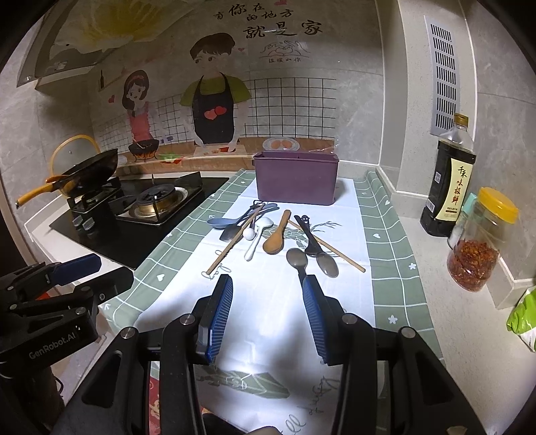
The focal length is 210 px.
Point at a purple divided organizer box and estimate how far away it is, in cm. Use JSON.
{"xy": [298, 177], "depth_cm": 43.9}
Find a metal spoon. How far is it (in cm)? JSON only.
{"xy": [328, 266], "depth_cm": 30.2}
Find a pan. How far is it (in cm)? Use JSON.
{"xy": [99, 174], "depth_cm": 56.6}
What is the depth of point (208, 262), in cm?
32.7
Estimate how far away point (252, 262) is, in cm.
32.5
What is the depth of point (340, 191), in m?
0.531
